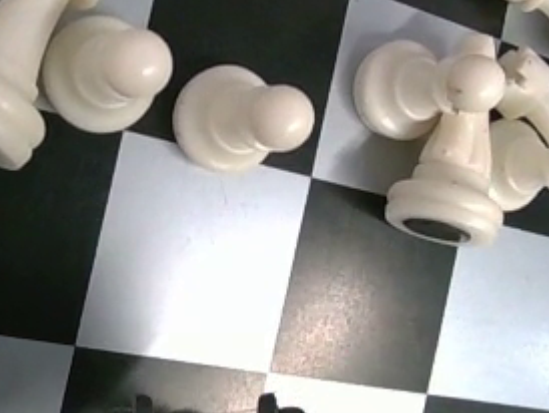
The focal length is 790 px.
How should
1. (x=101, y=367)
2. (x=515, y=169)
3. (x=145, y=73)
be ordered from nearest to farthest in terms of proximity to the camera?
(x=145, y=73) < (x=101, y=367) < (x=515, y=169)

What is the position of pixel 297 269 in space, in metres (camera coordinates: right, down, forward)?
(0.003, 0.010, 0.125)

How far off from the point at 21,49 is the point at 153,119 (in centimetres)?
2.6

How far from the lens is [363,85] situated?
12.4cm

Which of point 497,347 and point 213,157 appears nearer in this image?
point 213,157

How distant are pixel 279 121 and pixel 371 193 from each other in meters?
0.038

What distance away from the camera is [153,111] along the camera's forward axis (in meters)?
0.112

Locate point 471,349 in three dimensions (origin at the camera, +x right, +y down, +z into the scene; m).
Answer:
(0.034, 0.025, 0.143)

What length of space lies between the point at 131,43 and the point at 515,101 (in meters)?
0.071

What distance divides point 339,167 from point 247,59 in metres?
0.023

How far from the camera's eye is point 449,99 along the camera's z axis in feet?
0.375

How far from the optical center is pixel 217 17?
116 millimetres

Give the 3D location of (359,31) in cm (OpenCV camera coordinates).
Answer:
(1.3, -2.8, 12.7)

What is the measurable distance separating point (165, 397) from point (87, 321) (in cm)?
1.7

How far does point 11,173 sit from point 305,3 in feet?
0.171

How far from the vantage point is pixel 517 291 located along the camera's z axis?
0.481ft

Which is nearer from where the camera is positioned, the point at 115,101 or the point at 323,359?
the point at 115,101

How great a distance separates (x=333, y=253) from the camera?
128 mm

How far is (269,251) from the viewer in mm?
123

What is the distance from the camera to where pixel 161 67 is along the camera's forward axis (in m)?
0.089

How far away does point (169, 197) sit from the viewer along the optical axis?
0.114 meters

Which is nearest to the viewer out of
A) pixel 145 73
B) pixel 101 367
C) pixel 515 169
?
pixel 145 73

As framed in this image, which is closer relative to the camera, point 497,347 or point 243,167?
point 243,167
